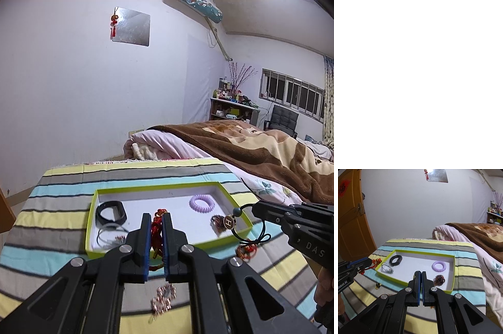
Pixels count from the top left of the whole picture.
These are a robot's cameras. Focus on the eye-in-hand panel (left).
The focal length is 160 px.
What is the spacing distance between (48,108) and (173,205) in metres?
1.150

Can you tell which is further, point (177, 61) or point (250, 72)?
point (250, 72)

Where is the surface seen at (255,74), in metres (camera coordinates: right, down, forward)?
(1.510, -1.558, 1.999)

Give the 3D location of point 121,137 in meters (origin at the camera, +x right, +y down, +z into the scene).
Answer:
(-0.427, -0.283, 1.453)

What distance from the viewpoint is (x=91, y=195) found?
0.327 metres

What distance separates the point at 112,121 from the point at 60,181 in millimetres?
1074

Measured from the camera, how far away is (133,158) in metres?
0.777

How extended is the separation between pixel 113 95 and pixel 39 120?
0.654m

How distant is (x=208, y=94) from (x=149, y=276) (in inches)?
98.64

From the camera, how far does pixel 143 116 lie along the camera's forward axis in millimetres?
1545

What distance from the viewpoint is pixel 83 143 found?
118.9 centimetres

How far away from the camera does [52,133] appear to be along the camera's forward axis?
3.145ft

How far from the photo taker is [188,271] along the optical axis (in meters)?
0.062

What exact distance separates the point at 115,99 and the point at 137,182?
1.127 metres

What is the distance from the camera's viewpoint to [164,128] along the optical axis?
0.793 metres

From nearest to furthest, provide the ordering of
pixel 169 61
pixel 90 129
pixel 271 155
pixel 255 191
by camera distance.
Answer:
pixel 255 191 → pixel 271 155 → pixel 90 129 → pixel 169 61

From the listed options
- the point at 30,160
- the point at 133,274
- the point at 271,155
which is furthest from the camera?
the point at 30,160

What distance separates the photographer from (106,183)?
1.217 ft

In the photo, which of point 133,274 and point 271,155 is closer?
point 133,274

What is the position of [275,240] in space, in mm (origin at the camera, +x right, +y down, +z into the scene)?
(231, 146, 245)

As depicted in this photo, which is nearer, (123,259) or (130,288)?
(123,259)

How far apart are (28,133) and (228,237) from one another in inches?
51.28

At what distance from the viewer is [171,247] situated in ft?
0.246
